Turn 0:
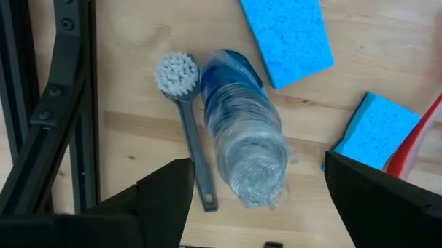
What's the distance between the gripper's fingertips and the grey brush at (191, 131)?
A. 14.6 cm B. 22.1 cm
A.

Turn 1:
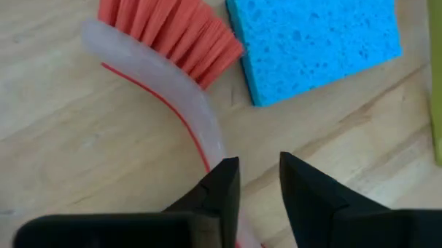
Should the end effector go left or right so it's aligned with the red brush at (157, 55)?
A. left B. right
A.

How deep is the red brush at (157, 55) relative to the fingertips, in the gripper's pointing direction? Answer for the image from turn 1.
0.6 cm.

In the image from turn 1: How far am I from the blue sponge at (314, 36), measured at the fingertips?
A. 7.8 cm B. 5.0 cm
A.

